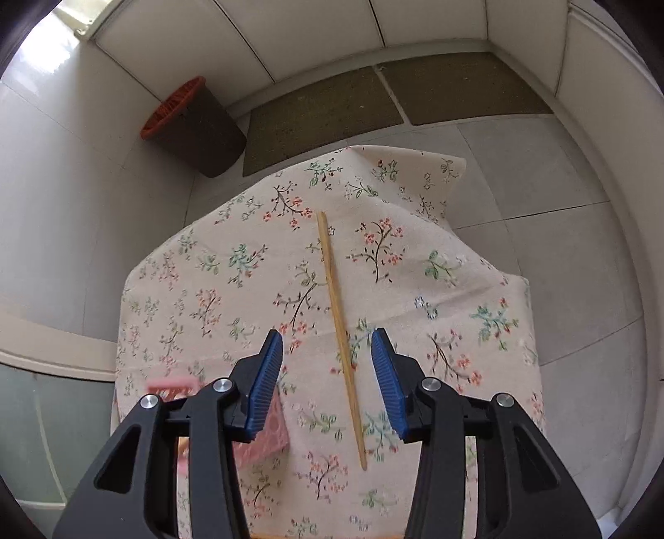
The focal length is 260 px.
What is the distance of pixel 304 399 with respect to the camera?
22.9 cm

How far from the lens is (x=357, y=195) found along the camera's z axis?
24.9cm

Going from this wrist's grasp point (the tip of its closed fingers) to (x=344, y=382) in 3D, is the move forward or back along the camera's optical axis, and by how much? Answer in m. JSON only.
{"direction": "forward", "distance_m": 0.092}

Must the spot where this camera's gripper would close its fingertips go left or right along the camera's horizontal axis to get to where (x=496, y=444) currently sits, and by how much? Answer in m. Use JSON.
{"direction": "right", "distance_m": 0.048}

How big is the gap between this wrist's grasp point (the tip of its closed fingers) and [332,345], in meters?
0.110

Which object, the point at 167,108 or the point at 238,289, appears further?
the point at 167,108

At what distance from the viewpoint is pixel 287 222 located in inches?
10.82

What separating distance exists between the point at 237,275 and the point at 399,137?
1.798ft

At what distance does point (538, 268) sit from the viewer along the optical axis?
391 millimetres

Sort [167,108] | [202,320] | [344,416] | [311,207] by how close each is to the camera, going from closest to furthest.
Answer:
[344,416] < [311,207] < [202,320] < [167,108]

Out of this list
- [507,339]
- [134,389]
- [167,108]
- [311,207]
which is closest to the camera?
[507,339]

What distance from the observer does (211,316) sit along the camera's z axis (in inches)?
11.39

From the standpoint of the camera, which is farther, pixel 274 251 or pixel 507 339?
pixel 274 251

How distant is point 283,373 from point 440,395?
0.203 m

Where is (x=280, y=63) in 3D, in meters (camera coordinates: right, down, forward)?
(-0.160, -0.718, 0.638)

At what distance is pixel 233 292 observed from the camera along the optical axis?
0.929ft

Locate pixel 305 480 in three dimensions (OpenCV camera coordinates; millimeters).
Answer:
(-23, 215, 202)

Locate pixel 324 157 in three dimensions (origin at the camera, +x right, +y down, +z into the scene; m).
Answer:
(-0.004, -0.142, 0.290)

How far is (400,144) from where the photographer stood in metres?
0.572

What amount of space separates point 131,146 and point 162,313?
62.6 centimetres

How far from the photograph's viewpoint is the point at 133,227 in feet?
1.867

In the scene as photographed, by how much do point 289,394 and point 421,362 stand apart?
0.133m

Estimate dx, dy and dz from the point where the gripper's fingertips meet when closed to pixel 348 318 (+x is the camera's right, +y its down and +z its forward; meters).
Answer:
(0.018, 0.005, 0.107)

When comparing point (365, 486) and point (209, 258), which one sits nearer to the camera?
point (365, 486)

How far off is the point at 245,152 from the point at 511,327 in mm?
868

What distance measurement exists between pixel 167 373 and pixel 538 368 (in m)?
0.463

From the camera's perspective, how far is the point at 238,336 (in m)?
0.270
